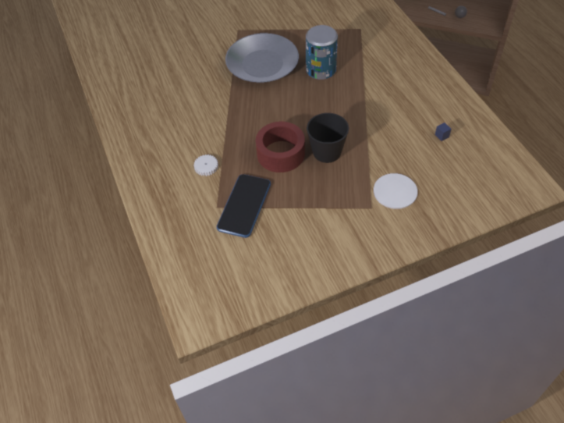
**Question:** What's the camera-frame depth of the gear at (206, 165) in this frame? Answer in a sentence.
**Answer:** The gear at (206, 165) appears at a camera distance of 1.38 m.

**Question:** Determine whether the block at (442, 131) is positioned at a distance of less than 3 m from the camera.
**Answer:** Yep

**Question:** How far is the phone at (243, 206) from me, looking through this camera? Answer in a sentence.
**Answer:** Along the camera's viewing axis, the phone at (243, 206) is 1.31 m out.

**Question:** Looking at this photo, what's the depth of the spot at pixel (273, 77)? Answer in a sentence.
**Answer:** Along the camera's viewing axis, the spot at pixel (273, 77) is 1.53 m out.

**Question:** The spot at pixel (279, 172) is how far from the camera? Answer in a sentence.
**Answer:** From the viewpoint of this photo, the spot at pixel (279, 172) is 1.37 m away.

